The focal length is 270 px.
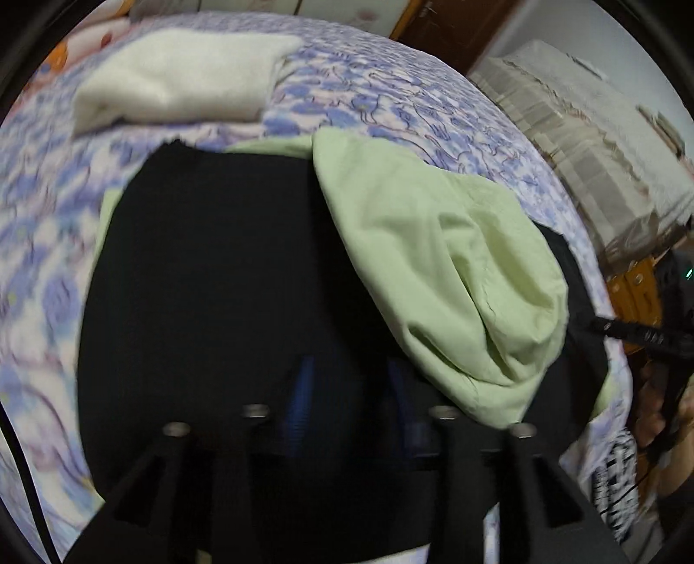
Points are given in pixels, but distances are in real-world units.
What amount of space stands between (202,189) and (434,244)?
0.484 feet

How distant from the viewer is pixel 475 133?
16.76 inches

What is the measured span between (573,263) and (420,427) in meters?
0.419

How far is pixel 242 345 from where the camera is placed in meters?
0.124

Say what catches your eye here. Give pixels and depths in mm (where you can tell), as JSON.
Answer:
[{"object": "blue flowered bedspread", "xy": [412, 113], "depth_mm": 352}, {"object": "covered cabinet", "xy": [599, 143]}, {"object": "folded white garment", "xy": [182, 83]}]

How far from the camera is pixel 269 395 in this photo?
0.119 metres

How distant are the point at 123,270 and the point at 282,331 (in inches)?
3.90

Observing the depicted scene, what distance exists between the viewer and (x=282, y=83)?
0.297m

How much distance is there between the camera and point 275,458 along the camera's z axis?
0.210 feet

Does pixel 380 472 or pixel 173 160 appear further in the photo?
pixel 173 160

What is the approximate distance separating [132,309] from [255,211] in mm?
93

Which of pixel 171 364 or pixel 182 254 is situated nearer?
pixel 171 364

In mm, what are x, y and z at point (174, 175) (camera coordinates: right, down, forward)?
(-116, -81, 142)

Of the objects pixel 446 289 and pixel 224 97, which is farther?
pixel 224 97

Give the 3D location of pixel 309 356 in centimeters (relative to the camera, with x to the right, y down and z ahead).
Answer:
(-1.8, 3.1, 13.1)

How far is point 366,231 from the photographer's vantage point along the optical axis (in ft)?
0.485

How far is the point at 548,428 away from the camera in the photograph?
0.573 feet

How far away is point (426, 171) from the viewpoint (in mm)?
189
